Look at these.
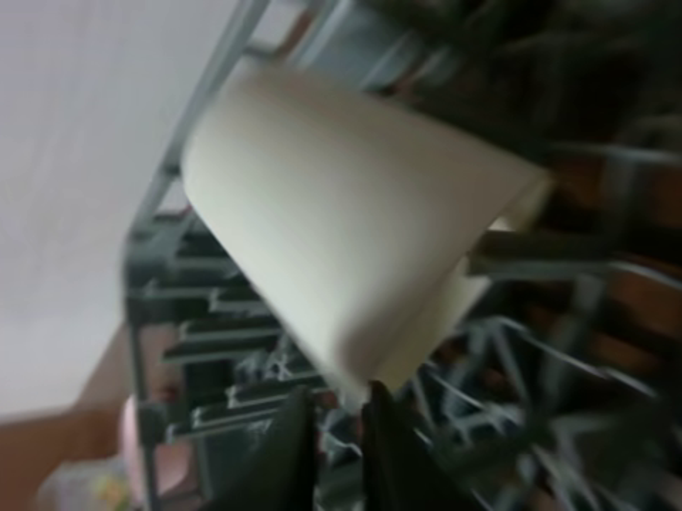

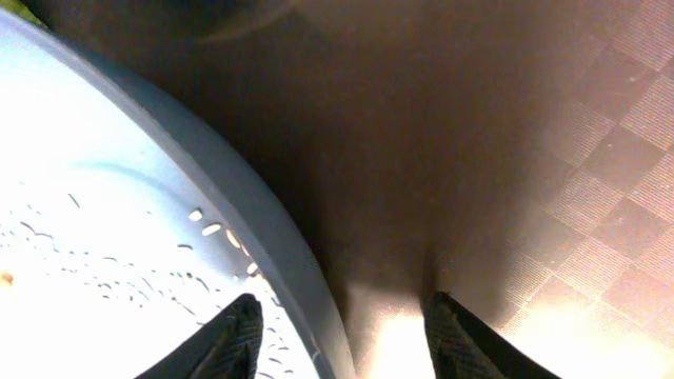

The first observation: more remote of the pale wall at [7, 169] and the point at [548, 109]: pale wall at [7, 169]
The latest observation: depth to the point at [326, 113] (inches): 3.6
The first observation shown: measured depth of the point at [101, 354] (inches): 35.6
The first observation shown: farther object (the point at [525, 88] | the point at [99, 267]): point at [99, 267]
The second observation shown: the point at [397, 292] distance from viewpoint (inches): 3.9
